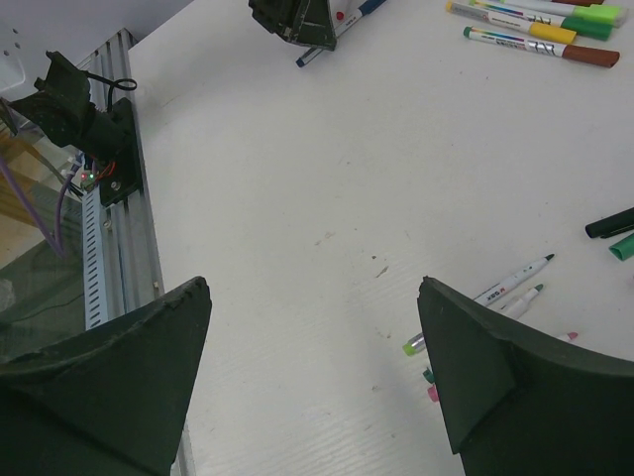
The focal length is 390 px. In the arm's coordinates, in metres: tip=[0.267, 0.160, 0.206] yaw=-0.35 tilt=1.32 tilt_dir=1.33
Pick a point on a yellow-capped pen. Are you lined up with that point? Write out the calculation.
Yellow-capped pen: at (547, 32)
Where the gripper would land if lowered straight down: (410, 351)
Error right in the image ≈ 0.155 m
Error up in the image ≈ 0.278 m
Image right, in the arm's axes = (cos(yaw), sin(yaw)) = (cos(-0.35), sin(-0.35)) = (0.939, -0.343)
Image up, in the arm's axes = (-sin(yaw), cos(yaw)) = (0.343, 0.939)
Move = error right * image right + error up * image up = 0.155 * (0.939, -0.343) + 0.278 * (0.343, 0.939) = (0.241, 0.208) m
Target = tip + move = (0.267, 0.160) + (0.241, 0.208) = (0.508, 0.368) m
Length of the move = sqrt(0.241^2 + 0.208^2) = 0.318 m
Lined up (within 0.02 m)? 0.318 >= 0.02, so no
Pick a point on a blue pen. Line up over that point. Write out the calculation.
Blue pen: at (311, 52)
Where the gripper would land if lowered straight down: (410, 351)
Error right in the image ≈ -0.089 m
Error up in the image ≈ 0.368 m
Image right, in the arm's axes = (cos(yaw), sin(yaw)) = (cos(-0.35), sin(-0.35)) = (0.939, -0.343)
Image up, in the arm's axes = (-sin(yaw), cos(yaw)) = (0.343, 0.939)
Move = error right * image right + error up * image up = -0.089 * (0.939, -0.343) + 0.368 * (0.343, 0.939) = (0.043, 0.376) m
Target = tip + move = (0.267, 0.160) + (0.043, 0.376) = (0.310, 0.536) m
Length of the move = sqrt(0.043^2 + 0.376^2) = 0.378 m
Lined up before moving (within 0.02 m)? 0.378 >= 0.02, so no
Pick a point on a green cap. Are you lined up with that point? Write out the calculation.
Green cap: at (586, 29)
Where the gripper would land if lowered straight down: (410, 351)
Error right in the image ≈ 0.184 m
Error up in the image ≈ 0.267 m
Image right, in the arm's axes = (cos(yaw), sin(yaw)) = (cos(-0.35), sin(-0.35)) = (0.939, -0.343)
Image up, in the arm's axes = (-sin(yaw), cos(yaw)) = (0.343, 0.939)
Move = error right * image right + error up * image up = 0.184 * (0.939, -0.343) + 0.267 * (0.343, 0.939) = (0.264, 0.188) m
Target = tip + move = (0.267, 0.160) + (0.264, 0.188) = (0.531, 0.348) m
Length of the move = sqrt(0.264^2 + 0.188^2) = 0.324 m
Lined up (within 0.02 m)? 0.324 >= 0.02, so no
